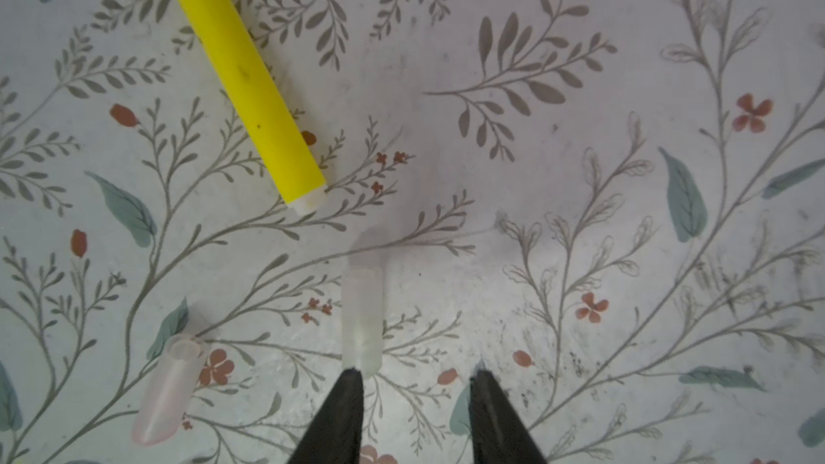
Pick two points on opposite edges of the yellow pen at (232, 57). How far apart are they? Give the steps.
True size ~ 1.4 cm
Opposite edges: (214, 67), (255, 46)
Size in pixels = sqrt((255 - 214)**2 + (67 - 46)**2) = 46 px
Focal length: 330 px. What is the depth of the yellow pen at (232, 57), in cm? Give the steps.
Depth = focal length * true size / size in pixels = 330 * 1.4 / 46 = 10.0 cm
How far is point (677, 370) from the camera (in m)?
0.13
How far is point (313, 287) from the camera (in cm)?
12.9
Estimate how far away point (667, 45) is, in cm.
11.6
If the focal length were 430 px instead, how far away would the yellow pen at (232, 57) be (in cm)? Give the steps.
Depth = focal length * true size / size in pixels = 430 * 1.4 / 46 = 13.1 cm
